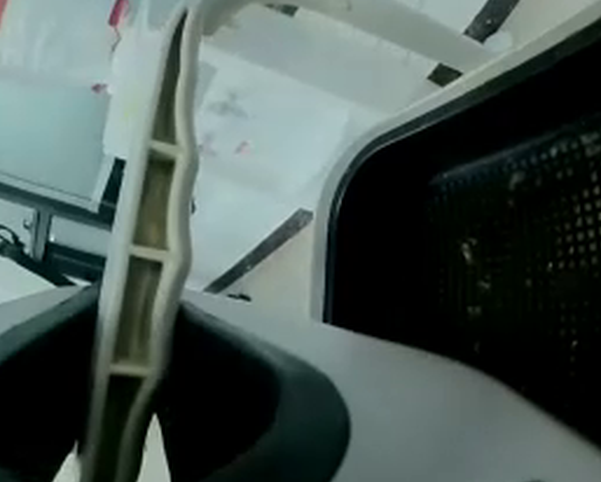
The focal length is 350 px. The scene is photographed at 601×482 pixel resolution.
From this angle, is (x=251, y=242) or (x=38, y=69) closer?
(x=38, y=69)

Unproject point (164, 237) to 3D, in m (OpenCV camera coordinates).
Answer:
(-0.036, 0.000, 0.093)

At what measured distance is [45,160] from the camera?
135.8 cm

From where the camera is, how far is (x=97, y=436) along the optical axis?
90 mm

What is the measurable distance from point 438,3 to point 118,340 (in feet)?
3.118

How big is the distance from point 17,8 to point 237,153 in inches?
18.88

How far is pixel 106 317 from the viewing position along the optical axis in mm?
86

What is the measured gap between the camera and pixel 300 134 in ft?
2.099

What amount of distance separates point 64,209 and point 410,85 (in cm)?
171.2

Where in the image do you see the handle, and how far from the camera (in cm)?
[148,232], 9.1 cm

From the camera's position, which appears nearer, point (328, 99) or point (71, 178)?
point (328, 99)

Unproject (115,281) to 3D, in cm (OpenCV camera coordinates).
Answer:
(-4.5, 1.3, 8.5)

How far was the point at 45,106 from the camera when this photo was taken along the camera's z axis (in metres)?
1.097

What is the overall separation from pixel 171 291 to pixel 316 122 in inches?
22.63

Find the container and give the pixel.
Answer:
(599, 232)

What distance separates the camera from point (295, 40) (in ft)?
2.021

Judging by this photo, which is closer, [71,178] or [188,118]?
[188,118]

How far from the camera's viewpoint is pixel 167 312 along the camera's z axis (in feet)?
0.305

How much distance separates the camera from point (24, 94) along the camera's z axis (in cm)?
101.9
